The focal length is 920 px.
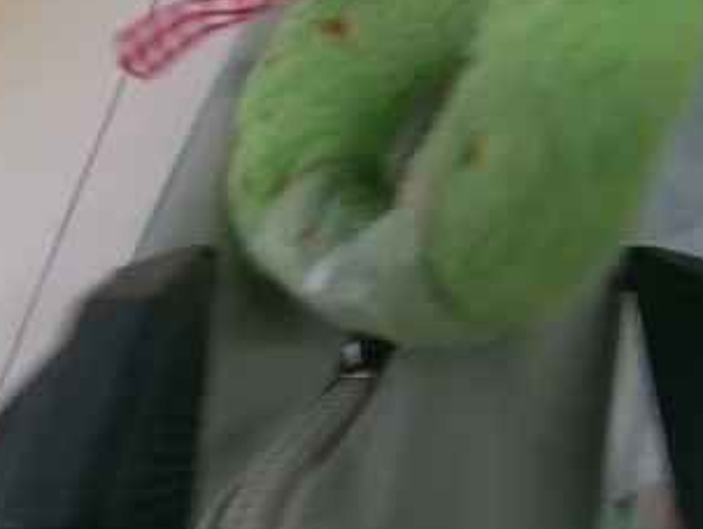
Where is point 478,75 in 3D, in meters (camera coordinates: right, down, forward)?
(0.012, -0.018, 0.089)

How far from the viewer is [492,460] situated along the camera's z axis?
9.7 cm

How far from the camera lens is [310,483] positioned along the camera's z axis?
0.094 meters

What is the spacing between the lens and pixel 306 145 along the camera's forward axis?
11.0 cm

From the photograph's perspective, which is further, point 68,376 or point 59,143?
point 59,143

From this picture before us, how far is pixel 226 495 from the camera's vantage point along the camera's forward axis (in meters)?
0.097

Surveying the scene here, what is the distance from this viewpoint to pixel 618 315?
10.2 cm

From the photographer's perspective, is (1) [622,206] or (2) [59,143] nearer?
(1) [622,206]

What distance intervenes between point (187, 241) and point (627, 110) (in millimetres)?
58

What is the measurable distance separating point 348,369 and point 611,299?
0.030m

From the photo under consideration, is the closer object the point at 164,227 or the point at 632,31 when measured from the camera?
the point at 632,31

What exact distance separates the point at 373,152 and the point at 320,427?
1.29 inches

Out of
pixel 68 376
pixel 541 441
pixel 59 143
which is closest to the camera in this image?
pixel 68 376

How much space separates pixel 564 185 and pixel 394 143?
0.094ft

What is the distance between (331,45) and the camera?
0.358ft

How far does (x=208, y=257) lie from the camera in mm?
107

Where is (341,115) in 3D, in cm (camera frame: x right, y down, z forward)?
(-0.1, -1.8, 10.9)

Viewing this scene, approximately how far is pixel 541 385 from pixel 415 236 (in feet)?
0.075

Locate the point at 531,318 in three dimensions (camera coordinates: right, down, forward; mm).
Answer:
(18, 5, 90)

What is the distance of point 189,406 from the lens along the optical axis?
0.084 meters

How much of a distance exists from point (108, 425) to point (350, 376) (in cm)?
3.7

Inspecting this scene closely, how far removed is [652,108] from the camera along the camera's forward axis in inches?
3.38

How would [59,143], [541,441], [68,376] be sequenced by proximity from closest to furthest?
[68,376] < [541,441] < [59,143]
